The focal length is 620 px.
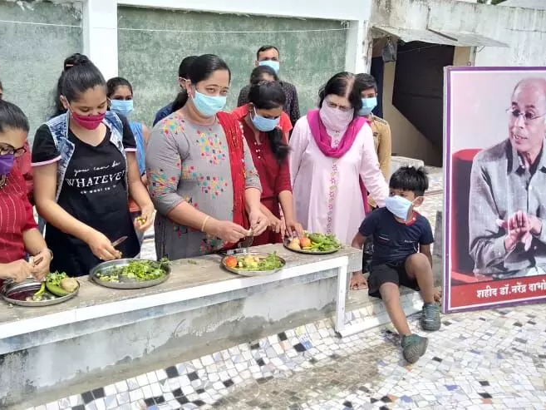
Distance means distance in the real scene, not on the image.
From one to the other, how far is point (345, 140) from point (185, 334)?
1.64 metres

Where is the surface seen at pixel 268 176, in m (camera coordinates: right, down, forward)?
(-0.02, -0.16, 3.55)

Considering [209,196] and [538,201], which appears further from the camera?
[538,201]

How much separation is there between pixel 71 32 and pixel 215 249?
14.1ft

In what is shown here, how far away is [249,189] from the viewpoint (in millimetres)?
3188

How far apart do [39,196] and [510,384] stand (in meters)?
2.47

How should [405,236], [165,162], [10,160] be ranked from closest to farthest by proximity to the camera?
[10,160], [165,162], [405,236]

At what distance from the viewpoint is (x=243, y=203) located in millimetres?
3181

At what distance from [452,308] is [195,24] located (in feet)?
16.9

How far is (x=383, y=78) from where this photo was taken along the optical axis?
40.4 feet

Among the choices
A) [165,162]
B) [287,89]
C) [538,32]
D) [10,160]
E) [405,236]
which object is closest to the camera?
[10,160]

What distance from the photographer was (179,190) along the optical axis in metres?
3.00

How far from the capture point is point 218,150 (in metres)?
3.02

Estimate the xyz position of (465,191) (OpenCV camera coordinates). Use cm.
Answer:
(122, -8, 394)

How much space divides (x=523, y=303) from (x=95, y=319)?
298 cm

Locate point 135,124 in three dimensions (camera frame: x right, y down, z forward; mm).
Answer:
(-932, -545, 4140)

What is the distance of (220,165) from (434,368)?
1559 millimetres

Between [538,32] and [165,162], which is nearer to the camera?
[165,162]

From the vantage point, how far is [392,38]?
33.3ft

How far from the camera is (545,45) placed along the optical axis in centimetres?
1276

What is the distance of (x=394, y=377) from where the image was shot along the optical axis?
3153 millimetres

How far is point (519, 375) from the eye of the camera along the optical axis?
10.7 ft

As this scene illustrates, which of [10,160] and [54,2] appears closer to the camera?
[10,160]
